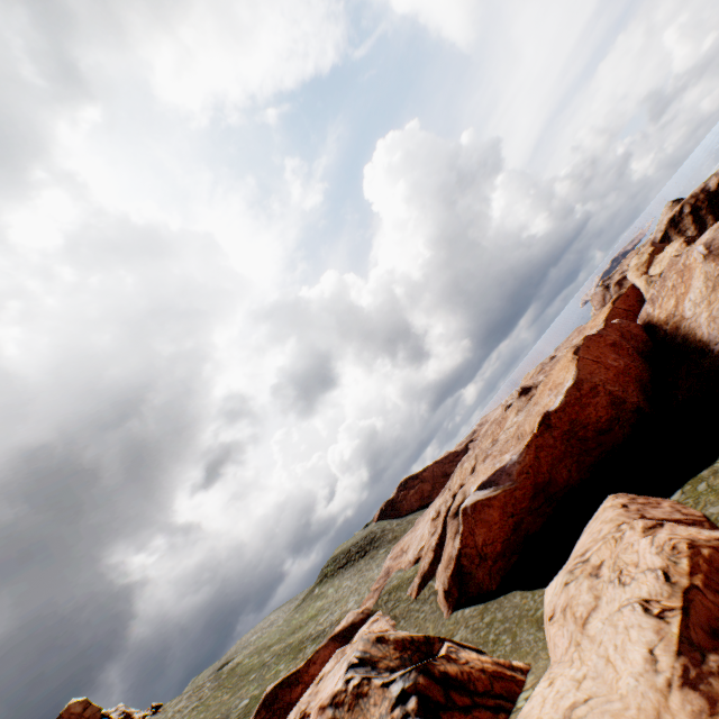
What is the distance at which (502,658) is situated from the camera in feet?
59.8

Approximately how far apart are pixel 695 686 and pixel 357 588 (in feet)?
154

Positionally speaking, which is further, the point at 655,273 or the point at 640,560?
the point at 655,273

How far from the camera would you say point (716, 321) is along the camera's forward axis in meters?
31.7

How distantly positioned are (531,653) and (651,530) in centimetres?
944

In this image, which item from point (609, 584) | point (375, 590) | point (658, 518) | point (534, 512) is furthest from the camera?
point (375, 590)

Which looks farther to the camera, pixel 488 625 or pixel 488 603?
pixel 488 603

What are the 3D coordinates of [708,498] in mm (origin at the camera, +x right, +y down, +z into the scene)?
(19452, 7737, 20047)

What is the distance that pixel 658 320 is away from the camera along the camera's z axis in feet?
146

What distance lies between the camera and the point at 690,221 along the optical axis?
198ft

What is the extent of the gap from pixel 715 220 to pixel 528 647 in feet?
236

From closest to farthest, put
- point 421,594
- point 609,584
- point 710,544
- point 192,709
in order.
point 710,544, point 609,584, point 421,594, point 192,709

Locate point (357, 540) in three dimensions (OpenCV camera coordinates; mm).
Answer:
(-318, 34224, 67812)

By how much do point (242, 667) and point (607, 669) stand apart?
176ft

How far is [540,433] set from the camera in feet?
103

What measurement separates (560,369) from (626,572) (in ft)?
89.6

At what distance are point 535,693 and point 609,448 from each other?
2535cm

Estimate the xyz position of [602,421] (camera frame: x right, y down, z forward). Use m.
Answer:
(21.78, 5.58, 32.19)

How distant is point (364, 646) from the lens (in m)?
19.1

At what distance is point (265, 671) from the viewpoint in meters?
41.7

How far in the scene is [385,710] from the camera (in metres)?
14.6

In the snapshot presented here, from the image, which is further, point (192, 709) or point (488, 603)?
point (192, 709)

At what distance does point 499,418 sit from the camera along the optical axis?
61781mm
